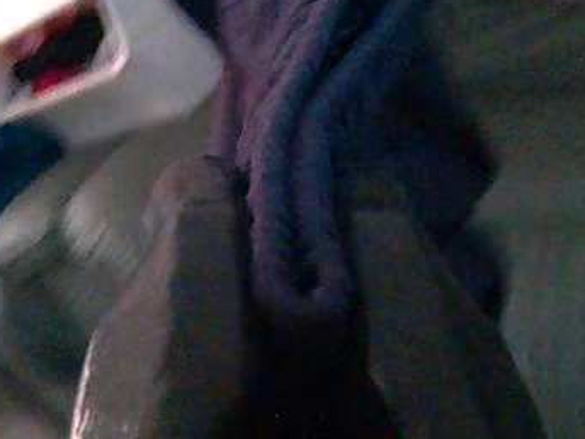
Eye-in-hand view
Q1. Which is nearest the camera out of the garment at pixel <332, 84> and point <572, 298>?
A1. the garment at pixel <332, 84>

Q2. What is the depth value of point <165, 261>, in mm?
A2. 67 mm

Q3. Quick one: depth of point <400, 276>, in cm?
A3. 6.8 cm

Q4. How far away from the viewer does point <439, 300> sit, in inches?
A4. 2.6 in

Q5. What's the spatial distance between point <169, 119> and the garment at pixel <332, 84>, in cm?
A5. 84.8 cm

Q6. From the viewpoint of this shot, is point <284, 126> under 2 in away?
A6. no

